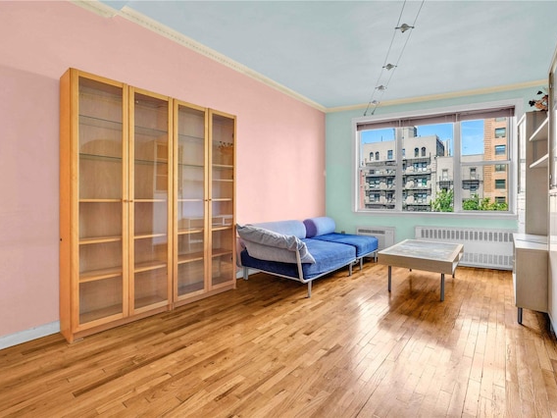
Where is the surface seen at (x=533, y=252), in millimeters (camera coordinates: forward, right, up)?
(2612, 2164, -370)

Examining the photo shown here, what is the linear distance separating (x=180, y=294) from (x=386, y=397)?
85.8 inches

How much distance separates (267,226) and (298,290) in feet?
3.34

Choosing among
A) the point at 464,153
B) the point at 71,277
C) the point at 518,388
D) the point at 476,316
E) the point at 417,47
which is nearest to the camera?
the point at 518,388

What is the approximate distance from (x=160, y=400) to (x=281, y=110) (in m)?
4.30

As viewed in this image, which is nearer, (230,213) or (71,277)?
(71,277)

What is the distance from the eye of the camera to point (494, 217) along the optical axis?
4763 millimetres

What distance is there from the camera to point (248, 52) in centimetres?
369

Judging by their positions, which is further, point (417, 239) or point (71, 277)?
point (417, 239)

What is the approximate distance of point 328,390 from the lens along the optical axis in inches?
71.8

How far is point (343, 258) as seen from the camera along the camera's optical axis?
13.6ft

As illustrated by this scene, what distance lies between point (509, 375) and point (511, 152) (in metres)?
4.05

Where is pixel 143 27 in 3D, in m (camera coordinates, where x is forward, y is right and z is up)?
(3.09, -1.35, 1.81)

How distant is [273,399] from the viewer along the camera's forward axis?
1735mm

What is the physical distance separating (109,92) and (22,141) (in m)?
0.76

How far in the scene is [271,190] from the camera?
15.8 feet

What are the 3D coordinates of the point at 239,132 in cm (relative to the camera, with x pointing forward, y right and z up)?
(424, -53, 104)

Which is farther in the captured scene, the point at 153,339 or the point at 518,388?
the point at 153,339

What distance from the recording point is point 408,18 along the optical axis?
114 inches

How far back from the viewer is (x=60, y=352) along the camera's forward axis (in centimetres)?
226

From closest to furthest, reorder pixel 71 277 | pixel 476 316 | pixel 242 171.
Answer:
pixel 71 277
pixel 476 316
pixel 242 171

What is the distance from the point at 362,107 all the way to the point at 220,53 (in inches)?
119

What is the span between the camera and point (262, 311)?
308 centimetres
